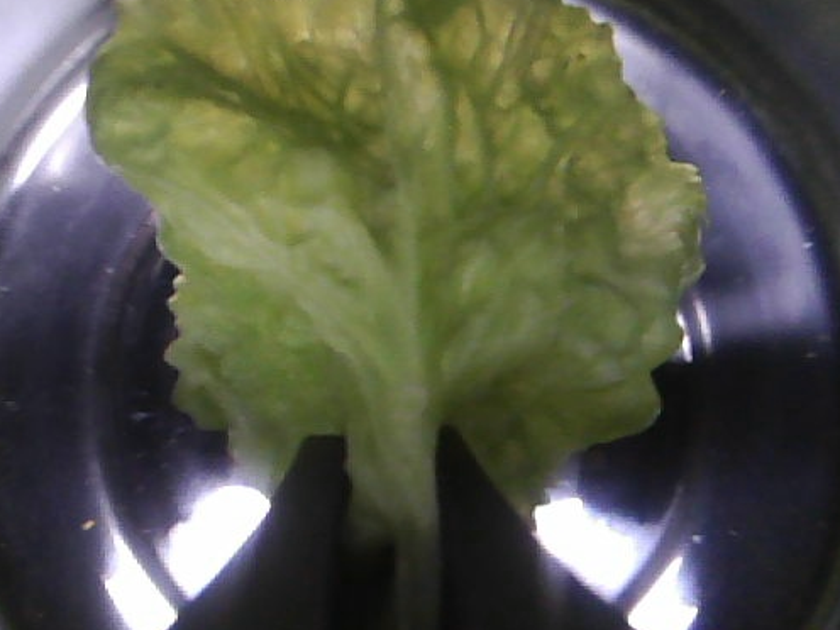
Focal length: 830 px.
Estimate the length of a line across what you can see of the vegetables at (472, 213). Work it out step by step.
Physical size ≈ 7.6 cm
Edge pixels: (191, 414), (636, 96)
Size in pixels = √((636 - 191)² + (414 - 96)²) = 547 px
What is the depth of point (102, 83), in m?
0.11
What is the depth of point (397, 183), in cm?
10.7
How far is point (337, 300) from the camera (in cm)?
10.6
